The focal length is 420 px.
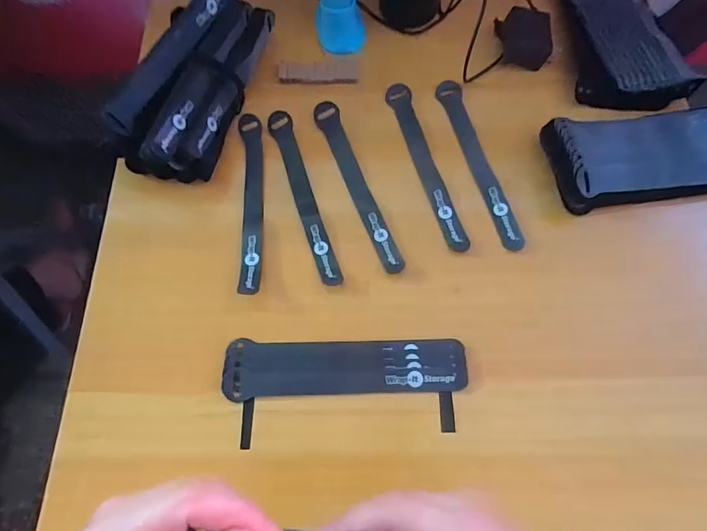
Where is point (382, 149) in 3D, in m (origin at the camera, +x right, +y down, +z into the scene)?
(0.030, -0.121, 0.433)

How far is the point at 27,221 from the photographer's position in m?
0.773

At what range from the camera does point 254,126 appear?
1.462ft

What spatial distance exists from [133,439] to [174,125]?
0.279m

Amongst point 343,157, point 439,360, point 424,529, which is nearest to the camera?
point 424,529

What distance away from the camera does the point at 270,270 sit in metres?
0.392

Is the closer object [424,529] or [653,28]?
[424,529]

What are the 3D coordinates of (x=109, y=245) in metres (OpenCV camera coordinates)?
(-0.240, -0.020, 0.409)

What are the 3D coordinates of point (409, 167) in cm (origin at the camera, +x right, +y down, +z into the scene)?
(5.7, -9.9, 42.3)

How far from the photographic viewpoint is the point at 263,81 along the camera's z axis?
0.475m

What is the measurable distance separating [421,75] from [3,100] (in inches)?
27.28

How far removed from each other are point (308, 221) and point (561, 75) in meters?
0.339

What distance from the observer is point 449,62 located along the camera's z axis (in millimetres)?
494

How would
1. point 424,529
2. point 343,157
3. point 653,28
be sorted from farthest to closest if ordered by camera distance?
point 653,28 → point 343,157 → point 424,529

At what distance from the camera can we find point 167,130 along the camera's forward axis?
0.388 m

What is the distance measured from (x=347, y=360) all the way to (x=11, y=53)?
0.768 meters

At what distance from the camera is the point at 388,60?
0.501m

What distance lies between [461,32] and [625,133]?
23.0 centimetres

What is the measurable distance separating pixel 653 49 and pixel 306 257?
1.513 feet

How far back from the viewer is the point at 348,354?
1.174 feet

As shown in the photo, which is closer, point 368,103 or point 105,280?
point 105,280

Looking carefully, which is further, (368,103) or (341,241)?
(368,103)

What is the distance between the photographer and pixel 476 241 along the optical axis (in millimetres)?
394
